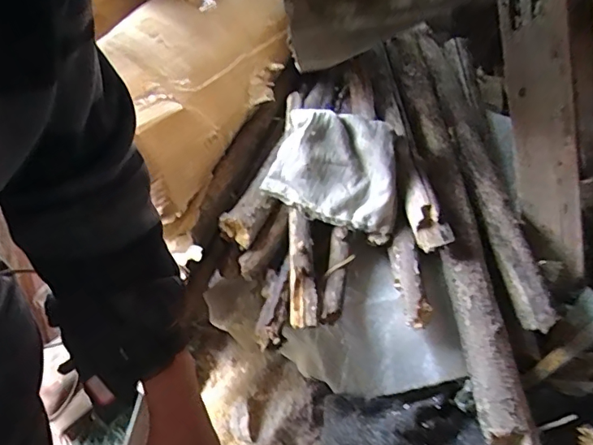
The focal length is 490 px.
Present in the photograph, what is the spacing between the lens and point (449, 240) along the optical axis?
2.027ft

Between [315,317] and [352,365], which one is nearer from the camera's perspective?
[315,317]

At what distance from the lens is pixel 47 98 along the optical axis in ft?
0.89

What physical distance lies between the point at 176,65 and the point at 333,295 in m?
0.39

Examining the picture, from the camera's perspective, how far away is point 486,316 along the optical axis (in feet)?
1.96

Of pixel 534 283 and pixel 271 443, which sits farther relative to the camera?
pixel 271 443

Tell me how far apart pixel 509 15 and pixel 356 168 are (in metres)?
0.26

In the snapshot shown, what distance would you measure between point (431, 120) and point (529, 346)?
345mm

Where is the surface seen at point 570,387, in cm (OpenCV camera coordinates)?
(36.2, 21.8, 65.2)

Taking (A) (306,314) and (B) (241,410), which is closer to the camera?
(A) (306,314)

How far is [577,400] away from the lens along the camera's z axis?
0.64 metres

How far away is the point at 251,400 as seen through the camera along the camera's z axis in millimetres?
751

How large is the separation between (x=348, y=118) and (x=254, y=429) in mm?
463

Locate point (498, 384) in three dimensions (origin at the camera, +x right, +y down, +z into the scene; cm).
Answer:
(22.9, 18.4, 55.9)

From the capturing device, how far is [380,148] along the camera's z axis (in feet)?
2.09

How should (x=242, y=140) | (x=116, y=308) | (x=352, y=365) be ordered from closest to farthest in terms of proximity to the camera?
(x=116, y=308)
(x=352, y=365)
(x=242, y=140)

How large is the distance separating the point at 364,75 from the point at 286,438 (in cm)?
55.6

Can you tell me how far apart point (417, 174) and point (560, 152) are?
0.18 meters

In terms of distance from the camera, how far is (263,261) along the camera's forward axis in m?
0.65

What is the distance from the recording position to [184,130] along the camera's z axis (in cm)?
65.6

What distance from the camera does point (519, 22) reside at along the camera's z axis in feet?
1.99

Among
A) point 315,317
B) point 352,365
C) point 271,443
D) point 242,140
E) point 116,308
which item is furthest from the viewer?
point 242,140

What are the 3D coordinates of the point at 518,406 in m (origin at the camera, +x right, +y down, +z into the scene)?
(0.247, 0.204, 0.548)
